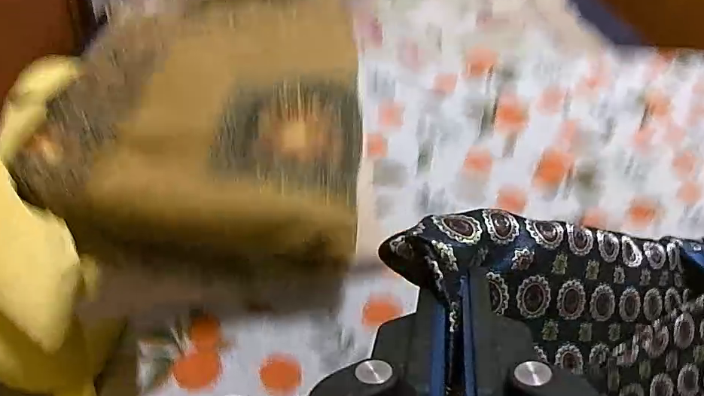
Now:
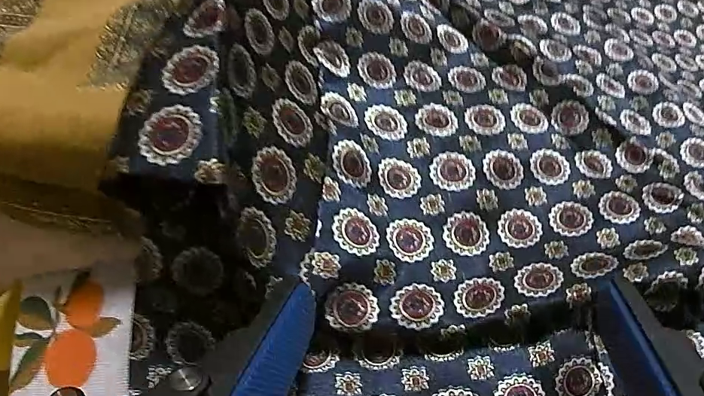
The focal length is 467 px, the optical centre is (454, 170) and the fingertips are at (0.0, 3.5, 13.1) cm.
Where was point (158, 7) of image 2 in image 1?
[248, 112]
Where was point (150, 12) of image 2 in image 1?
[243, 116]
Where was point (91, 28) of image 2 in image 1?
[196, 125]
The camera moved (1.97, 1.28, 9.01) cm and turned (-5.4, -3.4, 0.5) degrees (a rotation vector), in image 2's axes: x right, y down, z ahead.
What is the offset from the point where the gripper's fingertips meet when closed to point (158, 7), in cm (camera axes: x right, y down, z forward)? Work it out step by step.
Same point in image 1: (248, 112)
Lens distortion: too large to triangulate
Depth ≈ 15.2 cm
Right of the camera ≈ -11.9 cm
Down from the camera ≈ -6.6 cm
From the fingertips = (right, down, depth) - fingertips = (-11.9, -6.6, 15.2) - (0.0, 3.5, 13.1) = (-11.9, -10.1, 2.1) cm
Between the fingers? no
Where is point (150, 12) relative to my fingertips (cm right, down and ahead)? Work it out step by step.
Same point in image 1: (243, 116)
Lens distortion: too large to triangulate
Depth ≈ 14.8 cm
Right of the camera ≈ -12.0 cm
Down from the camera ≈ -6.3 cm
From the fingertips = (right, down, depth) - fingertips = (-12.0, -6.3, 14.8) - (0.0, 3.5, 13.1) = (-12.0, -9.8, 1.7) cm
Between the fingers? no
